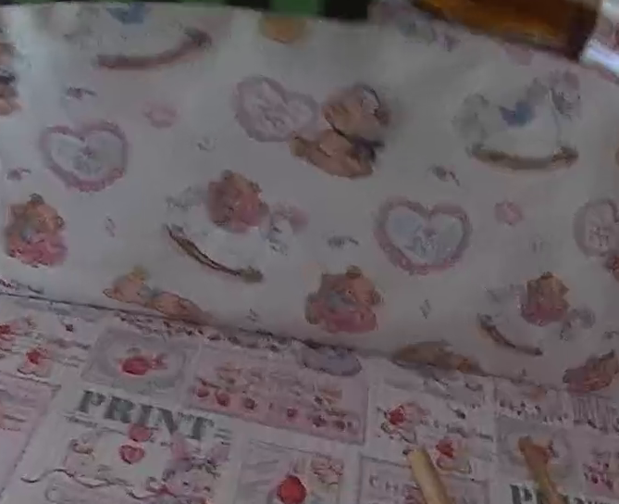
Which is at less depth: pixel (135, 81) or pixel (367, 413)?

pixel (135, 81)

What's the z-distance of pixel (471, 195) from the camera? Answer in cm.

21 cm

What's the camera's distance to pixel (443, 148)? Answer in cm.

20 cm

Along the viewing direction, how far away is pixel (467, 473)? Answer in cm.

21 cm

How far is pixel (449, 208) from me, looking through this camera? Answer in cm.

21 cm

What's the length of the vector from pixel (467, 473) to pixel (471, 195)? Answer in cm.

11 cm

